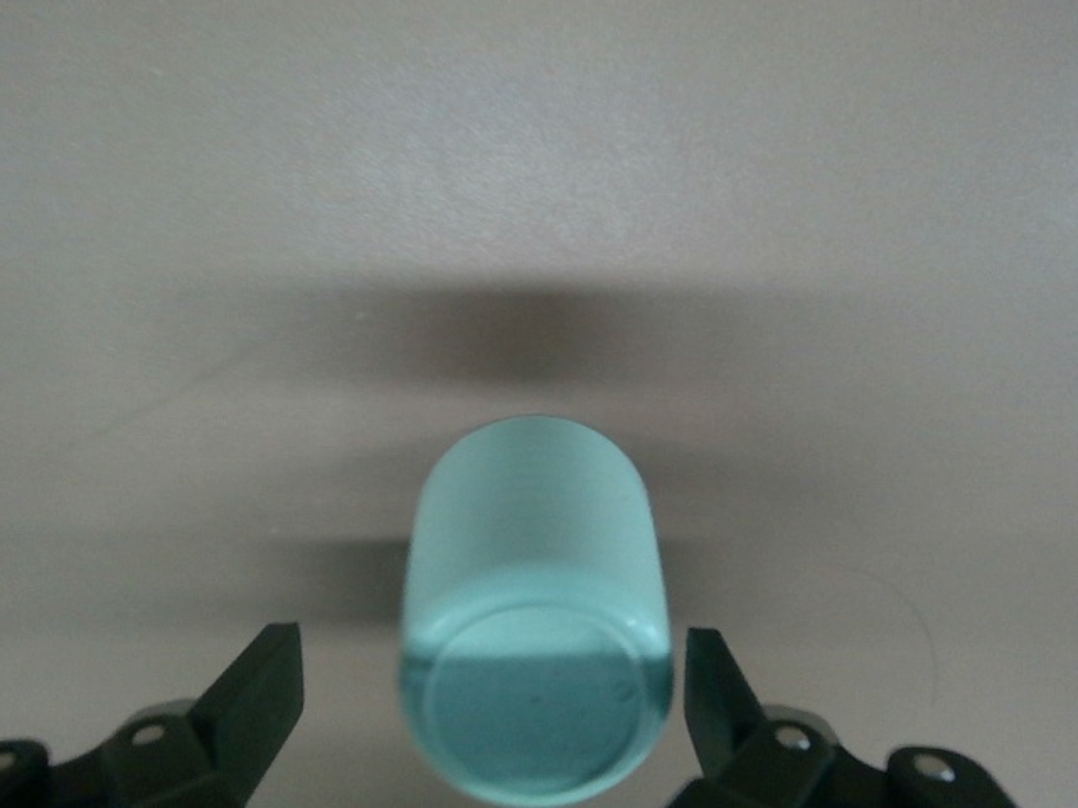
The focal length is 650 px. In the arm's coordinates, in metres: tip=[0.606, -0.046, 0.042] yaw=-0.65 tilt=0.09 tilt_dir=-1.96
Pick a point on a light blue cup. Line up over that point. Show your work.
Light blue cup: pixel (536, 665)
Spot straight below the gripper: (500, 643)
Gap right in the image ≈ 0.009 m
Gap up in the image ≈ 0.018 m (measured parallel to the ground, though from here the point appears below the landing spot)
Image right, in the arm's axes = (cos(yaw), sin(yaw)) = (cos(-0.65), sin(-0.65)) = (0.796, -0.605)
Image up, in the arm's axes = (-sin(yaw), cos(yaw)) = (0.605, 0.796)
Move = gap right × image right + gap up × image up = 0.009 × (0.796, -0.605) + 0.018 × (0.605, 0.796) = (0.018, 0.009) m
New position = tip + move = (0.606, -0.046) + (0.018, 0.009) = (0.624, -0.037) m
Distance to move = √(0.018² + 0.009²) = 0.02012 m
Lined up to begin with (within 0.02 m)? 0.02012 ≥ 0.02, so no
